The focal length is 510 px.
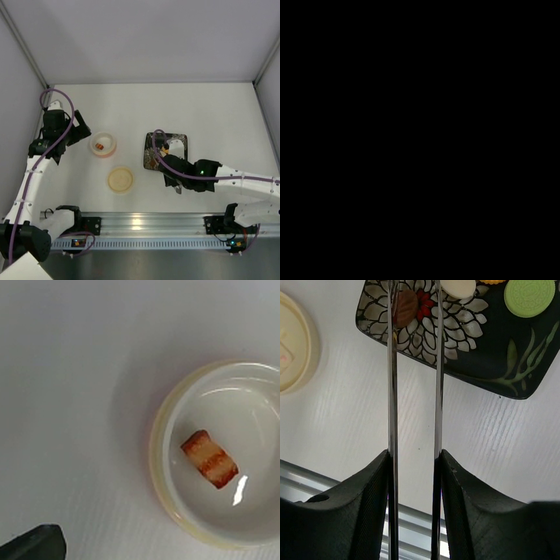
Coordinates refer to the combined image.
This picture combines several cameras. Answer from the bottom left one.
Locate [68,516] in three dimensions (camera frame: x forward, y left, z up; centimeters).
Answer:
(32.4, 4.5, -6.1)

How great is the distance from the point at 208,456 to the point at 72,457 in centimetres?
8.7

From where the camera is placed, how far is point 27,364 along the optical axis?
327mm

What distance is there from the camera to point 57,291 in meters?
0.333

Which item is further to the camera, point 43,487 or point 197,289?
point 197,289

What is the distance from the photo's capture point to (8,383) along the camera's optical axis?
325mm

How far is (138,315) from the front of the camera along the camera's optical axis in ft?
1.118

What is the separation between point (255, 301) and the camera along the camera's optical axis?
35.5cm

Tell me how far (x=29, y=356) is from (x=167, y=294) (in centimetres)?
9.8

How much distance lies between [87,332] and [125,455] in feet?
0.265

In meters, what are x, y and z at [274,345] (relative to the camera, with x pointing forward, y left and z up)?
(0.355, -0.094, 0.052)

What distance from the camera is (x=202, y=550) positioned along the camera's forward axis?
33.7 cm

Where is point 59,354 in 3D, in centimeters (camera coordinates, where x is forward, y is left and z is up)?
(33.1, 4.9, 4.0)

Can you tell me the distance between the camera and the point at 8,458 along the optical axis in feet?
1.054

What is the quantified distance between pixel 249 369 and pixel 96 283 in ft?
0.367

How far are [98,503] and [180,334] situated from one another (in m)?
0.124

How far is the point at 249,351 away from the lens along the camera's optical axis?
352 millimetres

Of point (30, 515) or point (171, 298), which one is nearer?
point (30, 515)

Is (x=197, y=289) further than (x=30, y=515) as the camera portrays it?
Yes

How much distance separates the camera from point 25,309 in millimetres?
329
